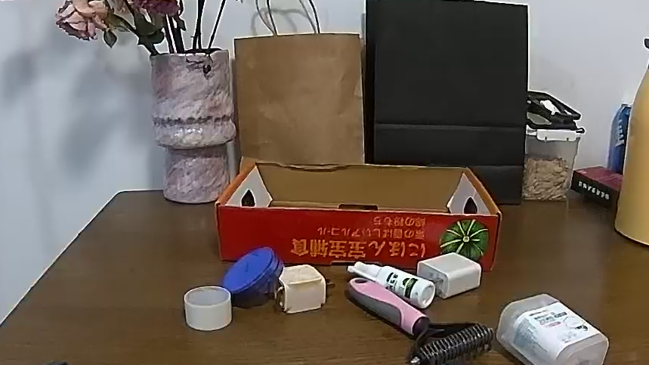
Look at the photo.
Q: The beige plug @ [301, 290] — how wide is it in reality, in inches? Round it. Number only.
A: 2
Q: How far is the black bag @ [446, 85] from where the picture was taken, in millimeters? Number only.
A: 800
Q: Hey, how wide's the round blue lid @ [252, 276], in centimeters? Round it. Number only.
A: 6
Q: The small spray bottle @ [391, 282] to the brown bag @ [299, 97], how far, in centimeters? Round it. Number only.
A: 41
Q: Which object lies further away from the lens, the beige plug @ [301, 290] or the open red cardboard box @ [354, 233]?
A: open red cardboard box
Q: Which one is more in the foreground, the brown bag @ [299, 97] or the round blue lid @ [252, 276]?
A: round blue lid
